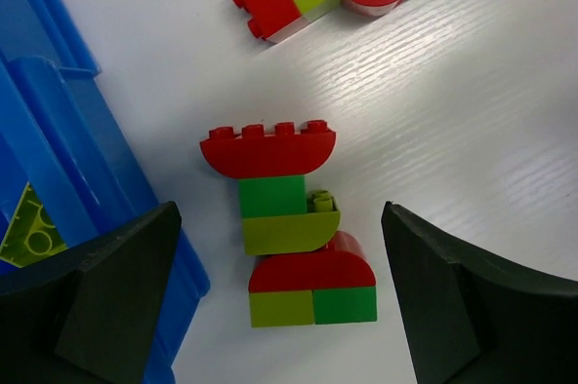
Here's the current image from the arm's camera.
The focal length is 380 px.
From the wrist camera's view, which side of the yellow-green brick near 29,230 faces toward the gripper: right or left?
right
If the image were flipped top to bottom before planning, on which side, left or right, would the yellow-green brick near 29,230 appear?
left
